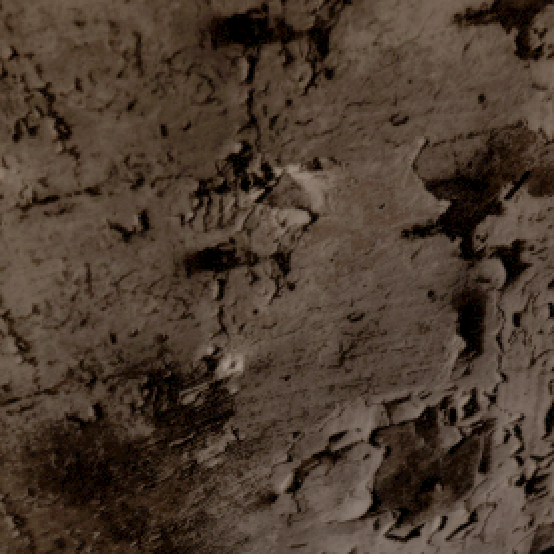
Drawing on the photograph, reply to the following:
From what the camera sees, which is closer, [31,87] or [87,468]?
[31,87]

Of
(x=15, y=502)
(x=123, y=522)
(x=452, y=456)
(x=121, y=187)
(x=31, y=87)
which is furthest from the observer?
(x=452, y=456)

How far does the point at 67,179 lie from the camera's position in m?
1.29

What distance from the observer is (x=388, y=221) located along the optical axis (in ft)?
5.17

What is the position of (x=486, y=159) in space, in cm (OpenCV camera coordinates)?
(51, -29, 156)

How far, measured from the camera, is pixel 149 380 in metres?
1.62

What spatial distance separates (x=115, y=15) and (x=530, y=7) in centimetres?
92

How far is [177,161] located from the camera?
1.34 metres

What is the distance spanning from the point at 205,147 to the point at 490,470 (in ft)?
4.76

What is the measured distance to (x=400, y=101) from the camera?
4.62 feet

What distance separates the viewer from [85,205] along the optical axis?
133 centimetres

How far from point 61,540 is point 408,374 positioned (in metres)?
1.01

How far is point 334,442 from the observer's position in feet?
6.30

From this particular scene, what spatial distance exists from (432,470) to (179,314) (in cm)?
101

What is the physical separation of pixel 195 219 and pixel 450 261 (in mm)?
688

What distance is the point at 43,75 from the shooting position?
1.16 metres

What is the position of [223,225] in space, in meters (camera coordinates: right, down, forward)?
(-0.12, -0.12, 1.45)

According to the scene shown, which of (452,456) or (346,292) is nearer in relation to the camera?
(346,292)

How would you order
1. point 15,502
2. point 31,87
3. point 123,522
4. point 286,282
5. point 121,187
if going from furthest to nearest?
point 123,522 → point 15,502 → point 286,282 → point 121,187 → point 31,87

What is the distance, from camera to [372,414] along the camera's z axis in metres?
1.91

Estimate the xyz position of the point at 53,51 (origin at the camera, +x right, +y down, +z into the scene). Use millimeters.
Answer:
(-426, -427, 1144)

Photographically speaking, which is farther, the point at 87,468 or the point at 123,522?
the point at 123,522

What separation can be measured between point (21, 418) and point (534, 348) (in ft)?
4.59
